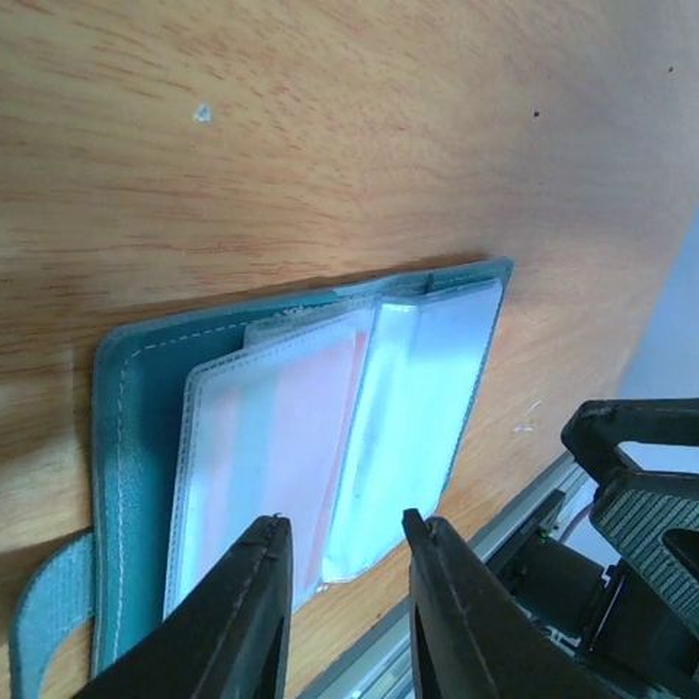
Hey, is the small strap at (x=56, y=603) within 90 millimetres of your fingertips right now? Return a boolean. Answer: True
